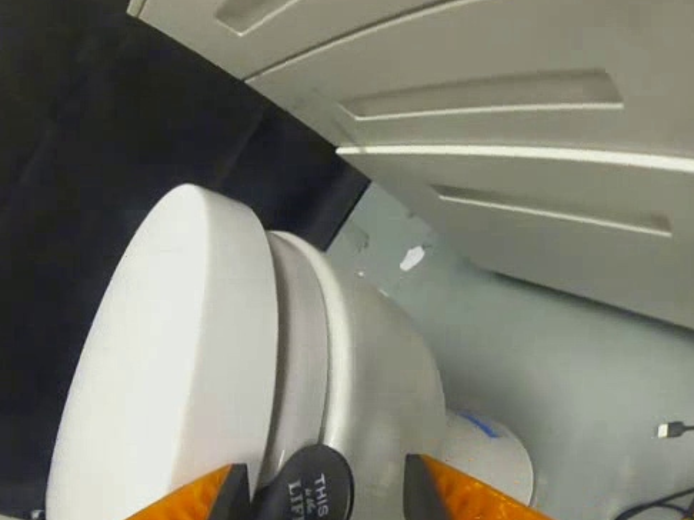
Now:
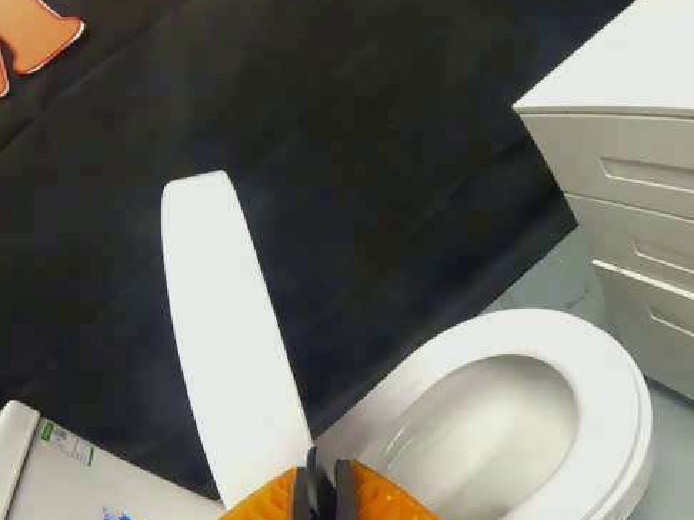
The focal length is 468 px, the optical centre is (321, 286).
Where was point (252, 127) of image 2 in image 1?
out of view
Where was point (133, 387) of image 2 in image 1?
[6, 420]
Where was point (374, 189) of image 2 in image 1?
[144, 155]
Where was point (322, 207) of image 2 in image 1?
[94, 191]
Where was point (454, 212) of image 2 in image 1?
[247, 153]
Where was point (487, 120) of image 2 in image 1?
hidden
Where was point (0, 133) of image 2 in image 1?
out of view
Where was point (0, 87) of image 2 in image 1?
out of view
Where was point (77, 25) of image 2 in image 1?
out of view
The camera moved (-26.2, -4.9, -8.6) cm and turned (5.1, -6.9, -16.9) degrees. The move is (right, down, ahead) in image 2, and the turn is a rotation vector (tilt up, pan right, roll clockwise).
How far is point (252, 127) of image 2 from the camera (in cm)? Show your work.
Match in image 1: out of view, so can't triangulate
Depth by eye ≈ 83.6 cm
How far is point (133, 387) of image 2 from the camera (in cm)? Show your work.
Match in image 1: (6, 420)
Lens distortion: too large to triangulate
Depth by eye ≈ 99.3 cm
